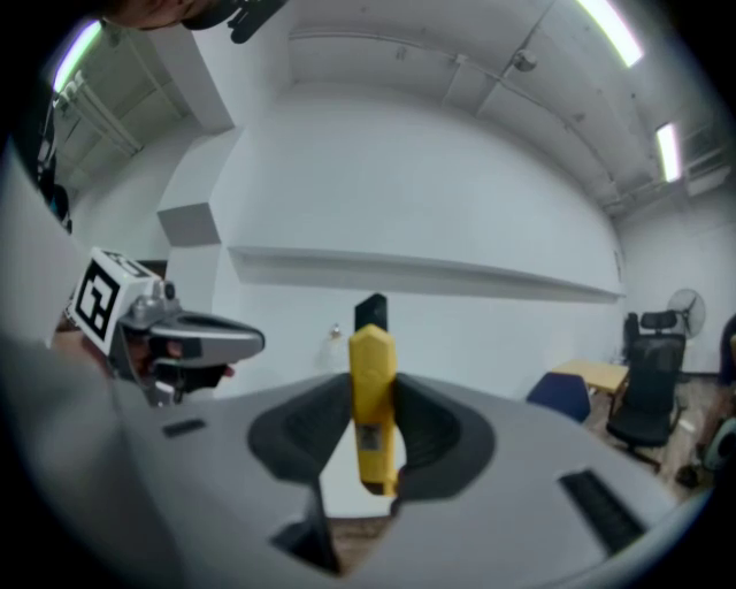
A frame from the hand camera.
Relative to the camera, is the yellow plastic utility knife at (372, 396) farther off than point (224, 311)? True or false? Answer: False.
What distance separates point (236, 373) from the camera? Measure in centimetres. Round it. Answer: 76 centimetres.
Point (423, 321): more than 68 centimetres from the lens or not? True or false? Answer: True.
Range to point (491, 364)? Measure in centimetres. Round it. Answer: 95 centimetres.
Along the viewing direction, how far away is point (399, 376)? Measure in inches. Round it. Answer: 4 inches.
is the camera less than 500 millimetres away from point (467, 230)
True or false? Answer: False.
